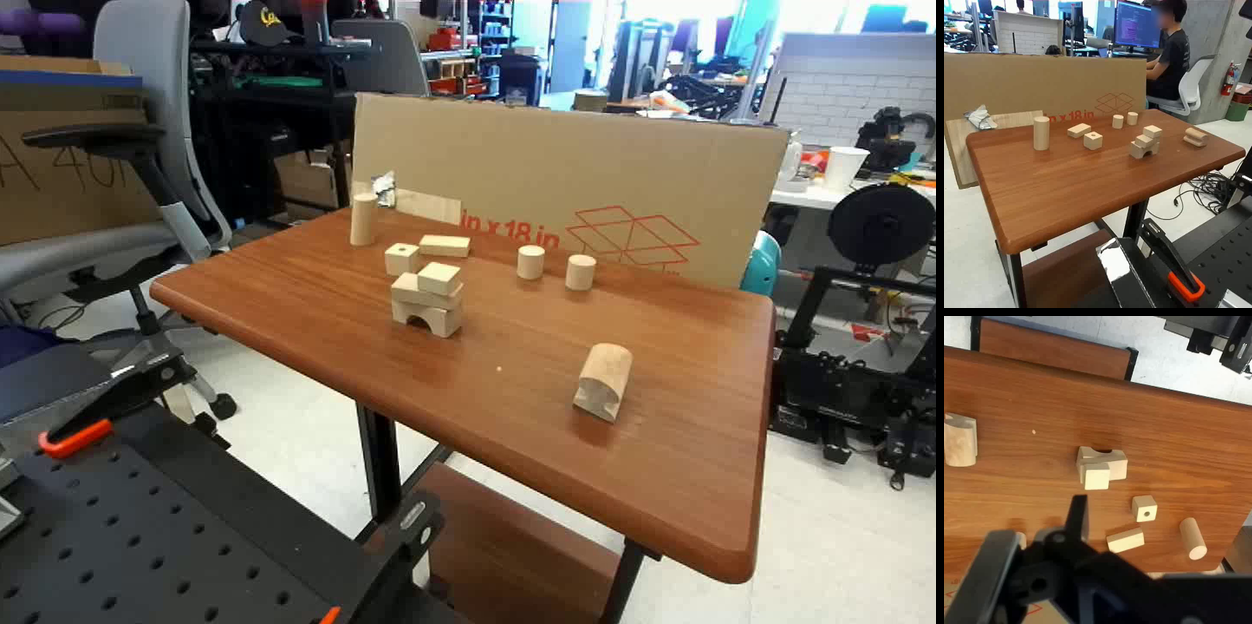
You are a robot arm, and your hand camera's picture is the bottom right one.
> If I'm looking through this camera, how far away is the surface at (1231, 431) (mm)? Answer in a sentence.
The surface at (1231, 431) has a depth from the camera of 455 millimetres.
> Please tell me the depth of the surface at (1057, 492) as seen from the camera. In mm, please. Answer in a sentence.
The surface at (1057, 492) sits 455 millimetres from the camera.
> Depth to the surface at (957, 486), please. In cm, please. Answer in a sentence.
The range from the camera to the surface at (957, 486) is 42.0 centimetres.
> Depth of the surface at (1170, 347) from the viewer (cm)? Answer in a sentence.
From the lens, the surface at (1170, 347) is about 120.2 centimetres away.
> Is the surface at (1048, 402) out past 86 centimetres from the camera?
no
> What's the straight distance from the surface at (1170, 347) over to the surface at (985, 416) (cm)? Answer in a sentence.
The straight-line distance between the surface at (1170, 347) and the surface at (985, 416) is 101.0 centimetres.
